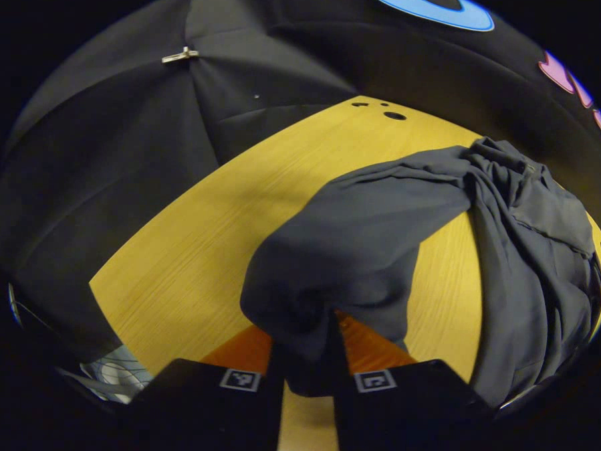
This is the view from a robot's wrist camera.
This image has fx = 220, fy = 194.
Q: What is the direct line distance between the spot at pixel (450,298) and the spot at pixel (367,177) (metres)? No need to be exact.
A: 0.17 metres.
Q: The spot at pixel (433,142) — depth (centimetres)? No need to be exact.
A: 33 centimetres.
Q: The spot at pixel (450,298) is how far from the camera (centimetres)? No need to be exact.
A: 15 centimetres.
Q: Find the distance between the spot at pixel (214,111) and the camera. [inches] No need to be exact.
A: 19 inches.
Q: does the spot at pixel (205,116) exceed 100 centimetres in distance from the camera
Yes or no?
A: No.
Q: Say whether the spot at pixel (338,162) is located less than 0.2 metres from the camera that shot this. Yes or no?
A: No.
